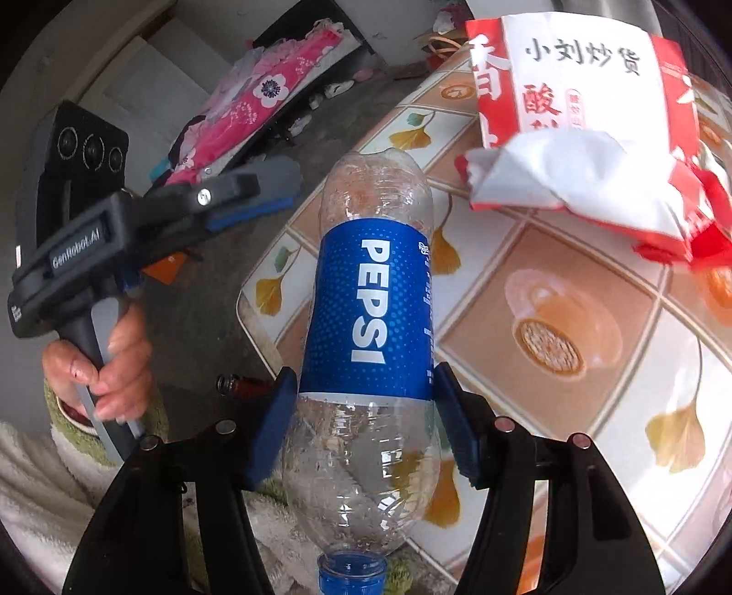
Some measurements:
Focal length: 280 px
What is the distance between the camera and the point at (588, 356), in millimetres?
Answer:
108mm
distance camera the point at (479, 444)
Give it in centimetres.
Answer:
7.0cm
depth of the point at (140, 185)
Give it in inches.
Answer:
96.6in
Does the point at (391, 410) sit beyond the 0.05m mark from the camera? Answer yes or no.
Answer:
Yes
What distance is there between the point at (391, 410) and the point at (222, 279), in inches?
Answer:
60.9in
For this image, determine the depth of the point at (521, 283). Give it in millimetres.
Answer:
143mm
